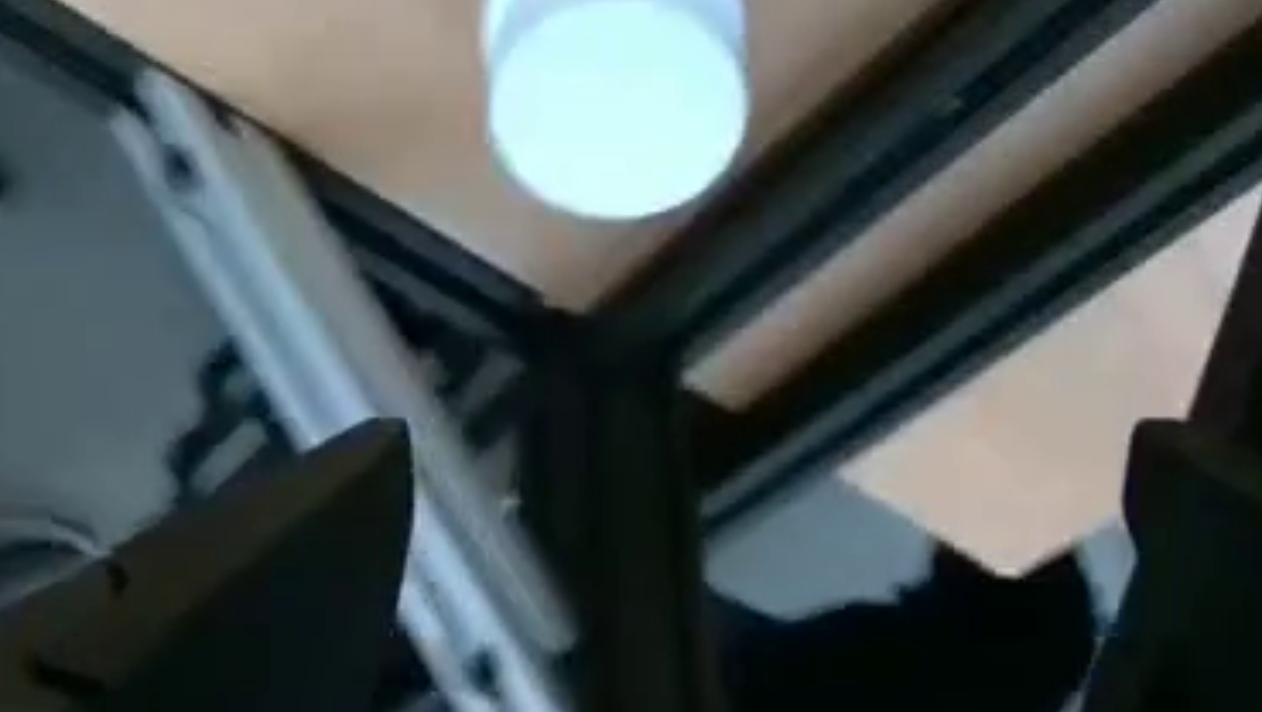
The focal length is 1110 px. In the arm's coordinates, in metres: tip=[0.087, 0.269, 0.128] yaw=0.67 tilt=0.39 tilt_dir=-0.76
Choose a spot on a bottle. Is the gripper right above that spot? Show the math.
Bottle: pixel (613, 8)
Spot straight below the gripper: (704, 79)
Gap right in the picture ≈ -0.013 m
Gap up in the picture ≈ 0.011 m
Picture right, in the arm's axes = (cos(yaw), sin(yaw)) = (cos(0.67), sin(0.67)) = (0.784, 0.621)
Picture up, in the arm's axes = (-sin(yaw), cos(yaw)) = (-0.621, 0.784)
Move = gap right × picture right + gap up × picture up = -0.013 × (0.784, 0.621) + 0.011 × (-0.621, 0.784) = (-0.017, 0.001) m
Goal = tip + move = (0.087, 0.269) + (-0.017, 0.001) = (0.070, 0.270) m
Distance to move = √((-0.017)² + 0.001²) = 0.017 m
Lined up (within 0.02 m)? 0.017 < 0.02, so yes
